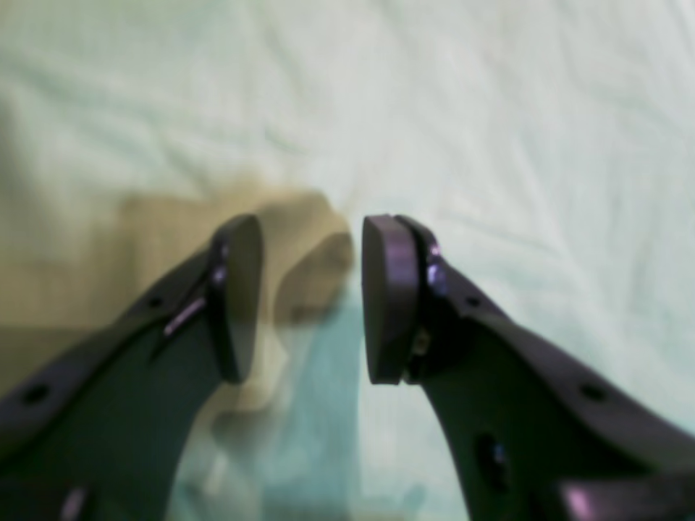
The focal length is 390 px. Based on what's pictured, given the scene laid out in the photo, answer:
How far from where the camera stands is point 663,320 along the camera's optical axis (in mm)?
168

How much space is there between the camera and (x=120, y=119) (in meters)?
0.102

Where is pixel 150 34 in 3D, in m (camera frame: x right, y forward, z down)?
(-0.054, 0.104, -0.062)

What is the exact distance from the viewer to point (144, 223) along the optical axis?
0.345ft

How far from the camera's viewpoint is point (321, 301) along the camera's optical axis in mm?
119

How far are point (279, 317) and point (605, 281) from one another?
12.8cm

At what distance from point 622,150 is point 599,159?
0.011 meters

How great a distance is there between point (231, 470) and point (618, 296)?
0.156 meters

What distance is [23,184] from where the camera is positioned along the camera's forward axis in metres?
0.094

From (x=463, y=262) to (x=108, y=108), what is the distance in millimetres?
119

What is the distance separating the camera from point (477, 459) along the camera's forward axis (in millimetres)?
80

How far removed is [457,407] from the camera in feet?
0.280

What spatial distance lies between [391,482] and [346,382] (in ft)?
0.116

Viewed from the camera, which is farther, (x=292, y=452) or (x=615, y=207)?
(x=615, y=207)

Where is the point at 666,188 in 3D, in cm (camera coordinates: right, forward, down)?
(12.8, 16.7, -2.9)

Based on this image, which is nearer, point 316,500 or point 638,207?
point 316,500

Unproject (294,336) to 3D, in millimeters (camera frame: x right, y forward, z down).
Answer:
(-16, 118, 23)

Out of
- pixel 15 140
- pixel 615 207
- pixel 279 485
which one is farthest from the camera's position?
pixel 615 207

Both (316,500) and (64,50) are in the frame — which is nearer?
(64,50)

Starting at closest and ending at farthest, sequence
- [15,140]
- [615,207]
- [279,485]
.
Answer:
[15,140] → [279,485] → [615,207]

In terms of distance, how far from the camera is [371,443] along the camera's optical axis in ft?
0.404

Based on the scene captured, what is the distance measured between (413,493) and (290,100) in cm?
12.9

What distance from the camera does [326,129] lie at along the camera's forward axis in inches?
4.82
